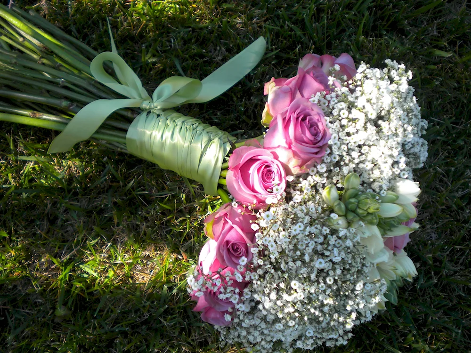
- What does the white flower located at 406,190 measure across?
- The white flower located at 406,190 measures 2.5 centimetres across.
- What's the overall length of the ribbon tail located at 88,122?
- Physically, the ribbon tail located at 88,122 is about 10.0 centimetres in length.
- The ribbon bow located at 160,94 — how long is it?
- Tip to tip, the ribbon bow located at 160,94 measures about 22.0 centimetres.
- To grasp the baby's breath cluster located at 372,128, what opening width is needed?
- In reality, the baby's breath cluster located at 372,128 is 10.0 centimetres wide.
